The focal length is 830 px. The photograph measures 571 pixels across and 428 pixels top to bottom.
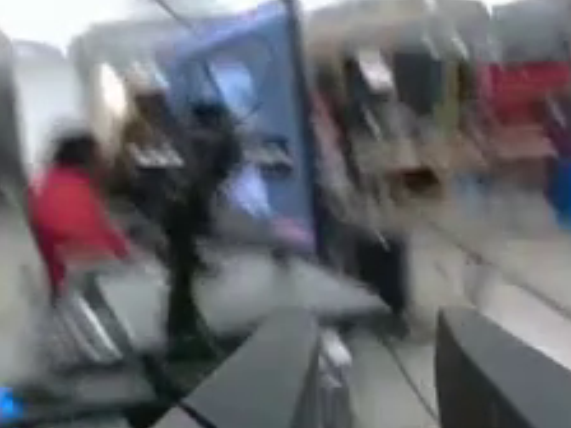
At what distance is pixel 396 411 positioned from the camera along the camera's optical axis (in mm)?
3550

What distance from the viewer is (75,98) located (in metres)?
5.512

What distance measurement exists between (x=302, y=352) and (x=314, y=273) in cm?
163.2

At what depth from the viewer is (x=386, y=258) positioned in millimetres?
4535

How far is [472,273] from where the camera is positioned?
5.593 metres

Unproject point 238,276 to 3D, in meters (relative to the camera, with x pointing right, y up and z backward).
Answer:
(-0.096, -0.129, -1.724)

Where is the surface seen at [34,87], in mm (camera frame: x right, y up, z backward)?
(-1652, 833, -5459)

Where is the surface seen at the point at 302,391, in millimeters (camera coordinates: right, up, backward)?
(2, -17, -80)

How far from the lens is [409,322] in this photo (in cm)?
473.0

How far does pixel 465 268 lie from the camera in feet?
18.833

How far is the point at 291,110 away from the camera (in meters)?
1.289

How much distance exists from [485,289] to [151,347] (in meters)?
4.174

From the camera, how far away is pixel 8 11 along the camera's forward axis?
526.6 centimetres

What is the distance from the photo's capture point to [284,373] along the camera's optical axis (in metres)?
0.083

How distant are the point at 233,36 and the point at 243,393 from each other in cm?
141.7

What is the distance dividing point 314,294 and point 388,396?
230.6 centimetres

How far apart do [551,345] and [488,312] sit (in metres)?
0.638

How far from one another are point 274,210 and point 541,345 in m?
3.124
